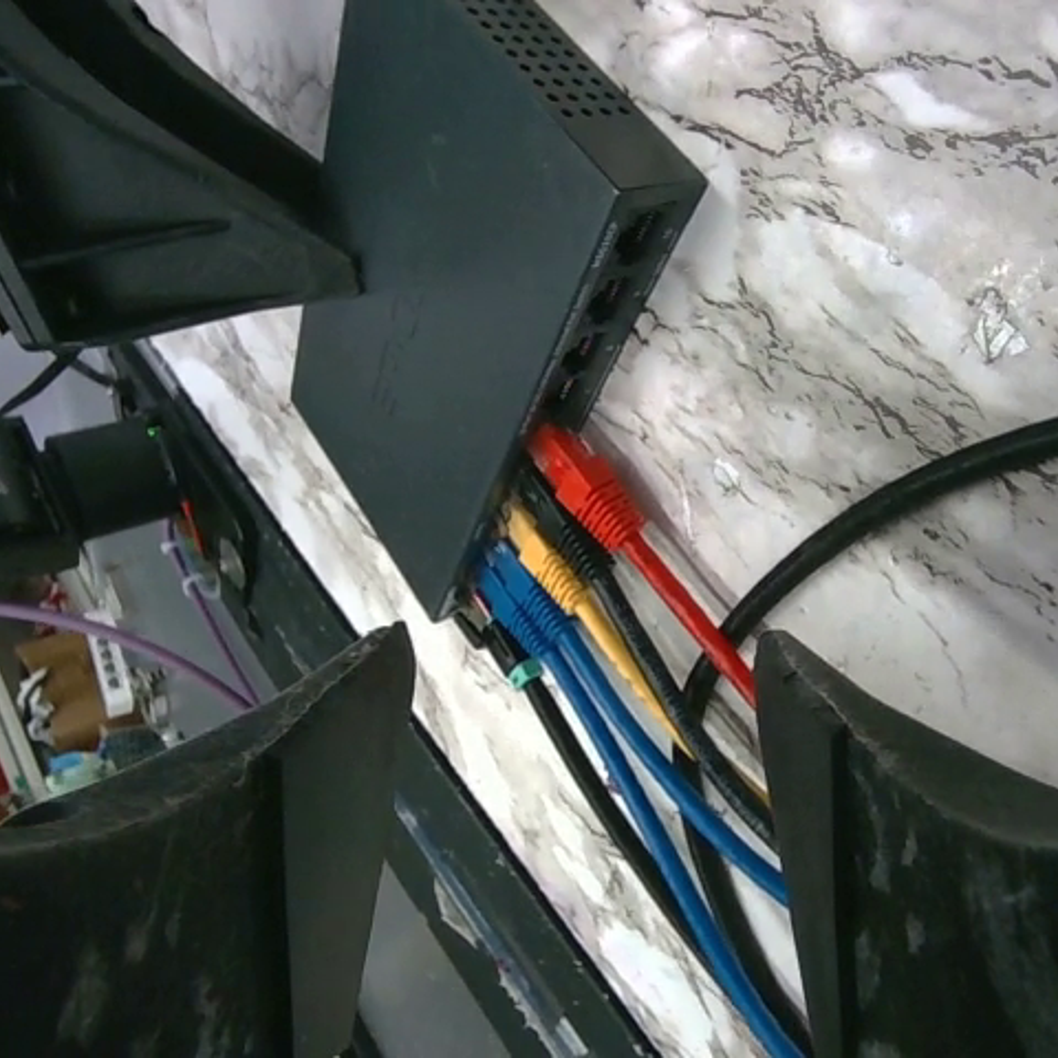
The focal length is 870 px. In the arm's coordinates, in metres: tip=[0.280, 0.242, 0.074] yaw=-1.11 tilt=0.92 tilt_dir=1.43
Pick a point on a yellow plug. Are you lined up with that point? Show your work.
Yellow plug: pixel (543, 560)
Going straight down, the gripper lands at: (779, 555)
Error right in the image: about -0.065 m
Error up in the image: about -0.018 m
Image right, in the arm's axes = (cos(yaw), sin(yaw)) = (cos(-1.11), sin(-1.11)) = (0.445, -0.896)
Image up, in the arm's axes = (-sin(yaw), cos(yaw)) = (0.896, 0.445)
Move = error right * image right + error up * image up = -0.065 * (0.445, -0.896) + (-0.018) * (0.896, 0.445) = (-0.045, 0.050) m
Target = tip + move = (0.280, 0.242) + (-0.045, 0.050) = (0.235, 0.292) m
Length of the move = sqrt((-0.045)^2 + 0.050^2) = 0.067 m
Lined up (within 0.02 m)? 0.067 >= 0.02, so no
